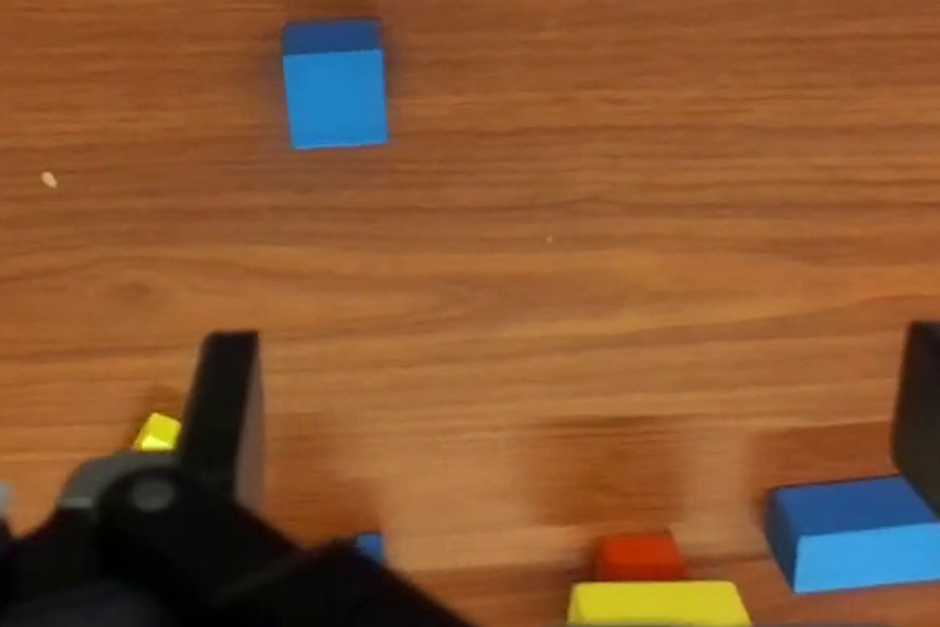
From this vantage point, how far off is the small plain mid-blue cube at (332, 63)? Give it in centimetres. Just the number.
33.0
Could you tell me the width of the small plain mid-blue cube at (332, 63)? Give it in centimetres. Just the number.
2.9
